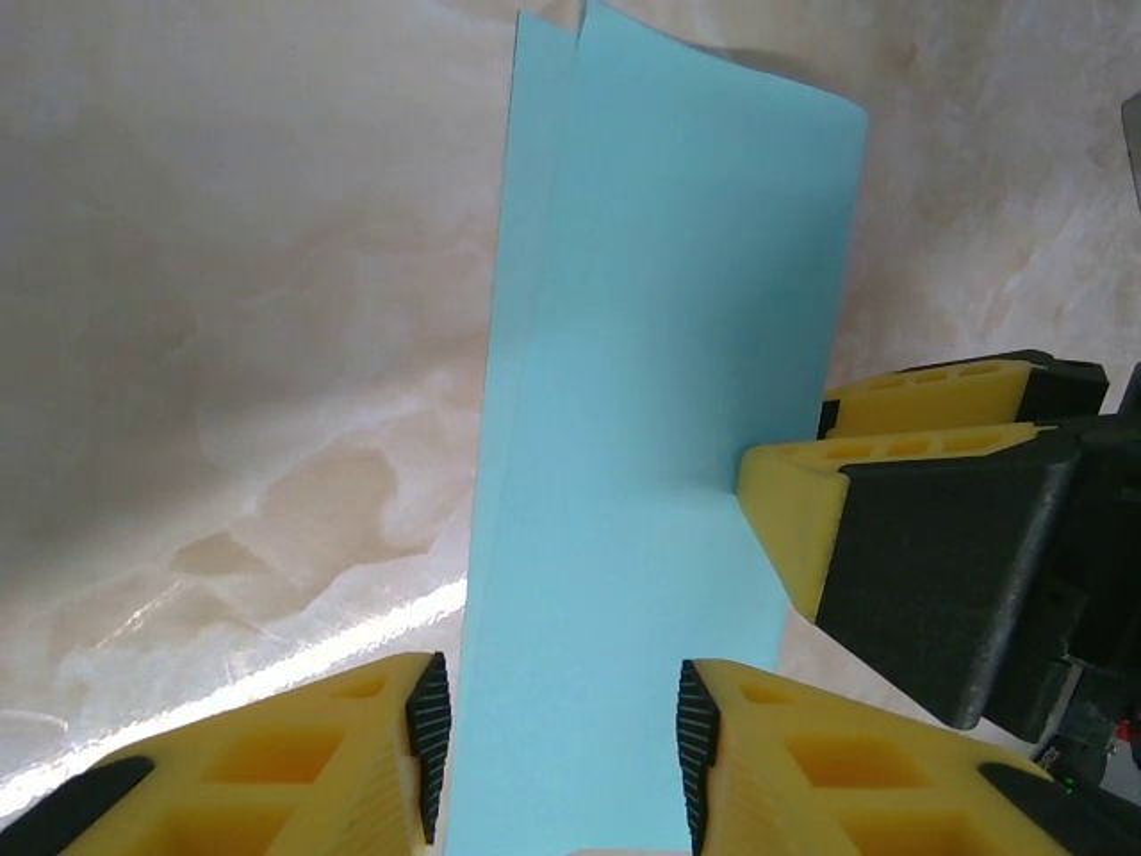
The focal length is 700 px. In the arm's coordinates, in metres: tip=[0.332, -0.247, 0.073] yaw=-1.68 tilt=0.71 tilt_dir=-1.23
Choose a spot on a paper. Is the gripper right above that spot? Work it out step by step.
Paper: pixel (680, 186)
Spot straight below the gripper: (383, 566)
Offset right in the image ≈ 0.076 m
Offset up in the image ≈ 0.080 m
Image right, in the arm's axes = (cos(yaw), sin(yaw)) = (cos(-1.68), sin(-1.68)) = (-0.109, -0.994)
Image up, in the arm's axes = (-sin(yaw), cos(yaw)) = (0.994, -0.109)
Move = offset right × image right + offset up × image up = 0.076 × (-0.109, -0.994) + 0.080 × (0.994, -0.109) = (0.071, -0.084) m
Target = tip + move = (0.332, -0.247) + (0.071, -0.084) = (0.403, -0.331) m
Distance to move = √(0.071² + (-0.084)²) = 0.110 m
Lined up (within 0.02 m)? 0.110 ≥ 0.02, so no
